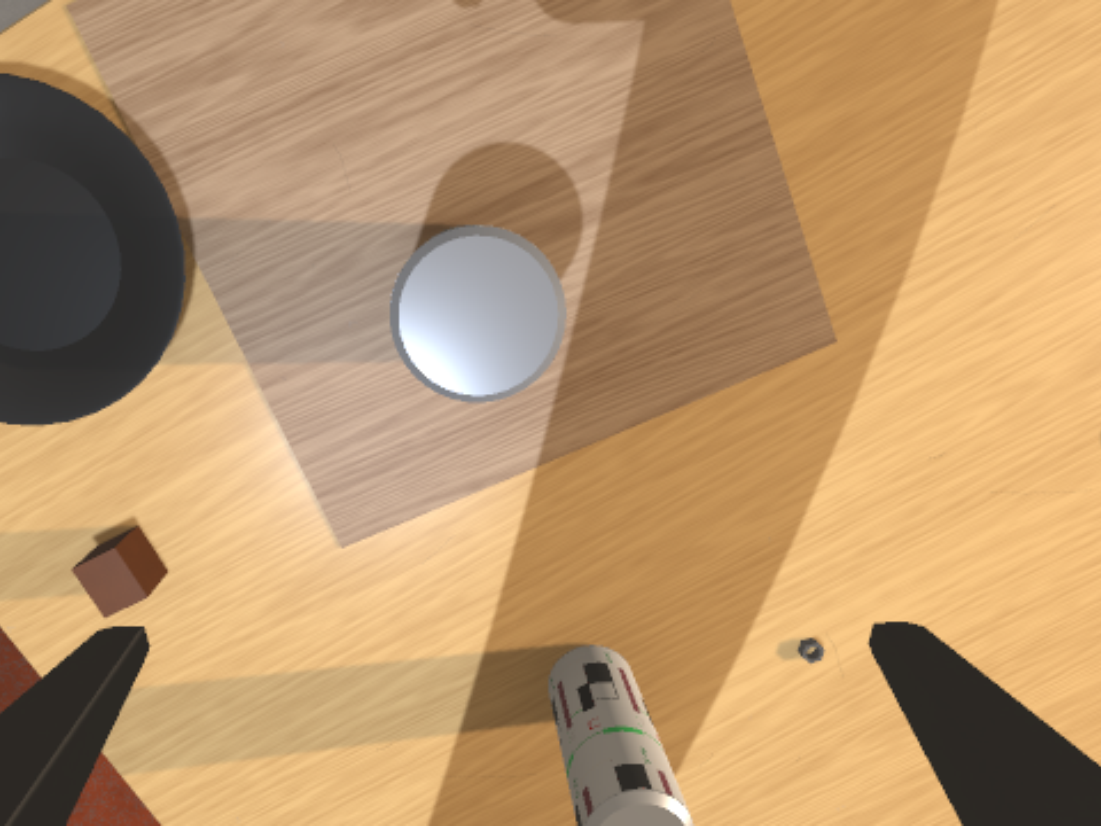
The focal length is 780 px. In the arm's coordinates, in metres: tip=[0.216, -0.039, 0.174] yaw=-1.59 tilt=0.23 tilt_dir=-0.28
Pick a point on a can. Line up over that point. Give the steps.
Can: at (478, 313)
Going straight down, the gripper lands at: (465, 348)
Offset right in the picture ~ 0.006 m
Offset up in the picture ~ 0.015 m
Picture right, in the arm's axes = (cos(yaw), sin(yaw)) = (cos(-1.59), sin(-1.59)) = (-0.019, -1.000)
Picture up, in the arm's axes = (-sin(yaw), cos(yaw)) = (1.000, -0.019)
Move = offset right * picture right + offset up * picture up = 0.006 * (-0.019, -1.000) + 0.015 * (1.000, -0.019) = (0.015, -0.006) m
Target = tip + move = (0.216, -0.039) + (0.015, -0.006) = (0.231, -0.045) m
Distance to move = sqrt(0.015**2 + (-0.006)**2) = 0.016 m
Lined up to begin with (within 0.02 m)? 0.016 < 0.02, so yes
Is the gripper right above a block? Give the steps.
Block: at (120, 572)
Going straight down, the gripper lands at: (465, 348)
Offset right in the picture ~ -0.191 m
Offset up in the picture ~ -0.131 m
Picture right, in the arm's axes = (cos(yaw), sin(yaw)) = (cos(-1.59), sin(-1.59)) = (-0.019, -1.000)
Picture up, in the arm's axes = (-sin(yaw), cos(yaw)) = (1.000, -0.019)
Move = offset right * picture right + offset up * picture up = -0.191 * (-0.019, -1.000) + (-0.131) * (1.000, -0.019) = (-0.127, 0.193) m
Target = tip + move = (0.216, -0.039) + (-0.127, 0.193) = (0.089, 0.154) m
Distance to move = sqrt((-0.127)**2 + 0.193**2) = 0.231 m
Lined up (within 0.02 m)? 0.231 >= 0.02, so no
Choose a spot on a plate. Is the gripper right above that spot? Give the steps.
Plate: at (8, 248)
Going straight down, the gripper lands at: (465, 348)
Offset right in the picture ~ -0.238 m
Offset up in the picture ~ 0.043 m
Picture right, in the arm's axes = (cos(yaw), sin(yaw)) = (cos(-1.59), sin(-1.59)) = (-0.019, -1.000)
Picture up, in the arm's axes = (-sin(yaw), cos(yaw)) = (1.000, -0.019)
Move = offset right * picture right + offset up * picture up = -0.238 * (-0.019, -1.000) + 0.043 * (1.000, -0.019) = (0.048, 0.237) m
Target = tip + move = (0.216, -0.039) + (0.048, 0.237) = (0.264, 0.198) m
Distance to move = sqrt(0.048**2 + 0.237**2) = 0.242 m
Lined up (within 0.02 m)? 0.242 >= 0.02, so no
